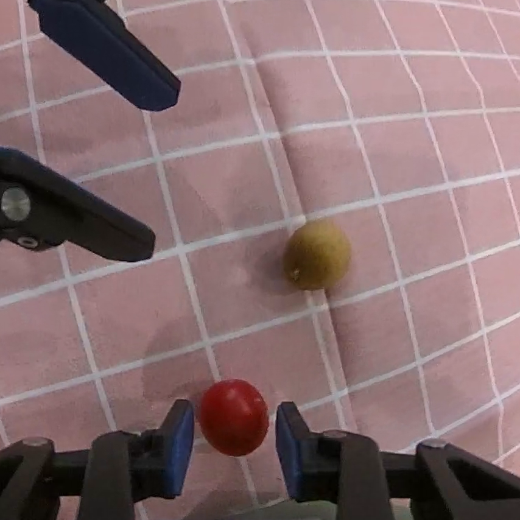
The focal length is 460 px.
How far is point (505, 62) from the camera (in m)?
0.222
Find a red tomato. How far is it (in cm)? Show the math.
Pixel: (233, 417)
Edge pixels: (212, 384), (256, 450)
Size in the image = √((256 − 212)² + (450 − 384)²) = 79 px
Real size ≈ 2.9 cm
Distance from the camera = focal length × real size / size in the image = 460 × 2.9 / 79 = 16.9 cm
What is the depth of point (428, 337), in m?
0.203
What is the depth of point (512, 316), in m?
0.216
